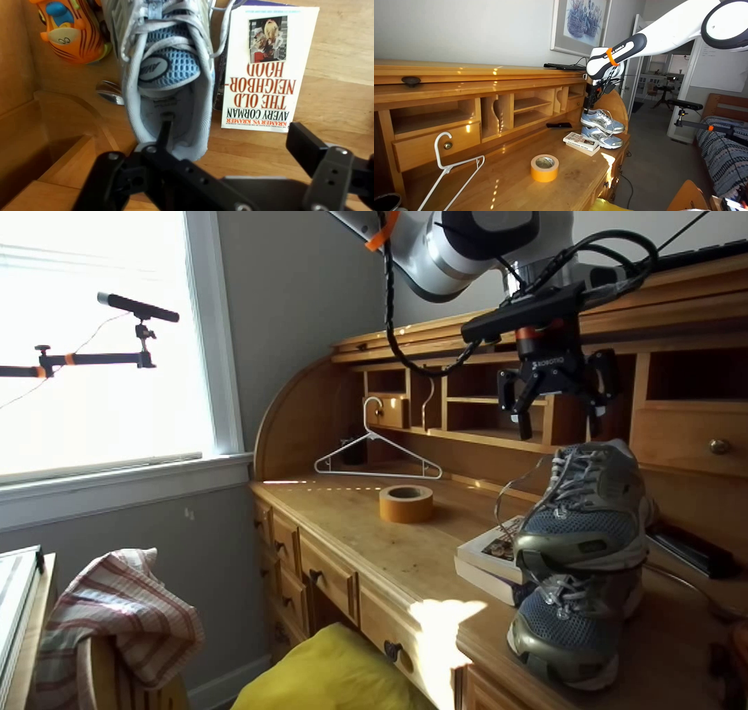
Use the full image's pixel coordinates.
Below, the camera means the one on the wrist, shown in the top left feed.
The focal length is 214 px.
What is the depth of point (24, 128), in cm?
38.9
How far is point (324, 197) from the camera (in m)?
0.074
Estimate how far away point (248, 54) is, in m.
0.290
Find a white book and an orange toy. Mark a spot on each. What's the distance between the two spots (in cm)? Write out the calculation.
White book: pixel (268, 79), depth ≈ 30.0 cm
Orange toy: pixel (70, 35), depth ≈ 29.8 cm
Offset across the image ≈ 28.3 cm
Depth offset = 30.0 - 29.8 = 0.2 cm
Total distance = √(offset across the image² + depth offset²) = √(28.3² + 0.2²) = 28.3 cm
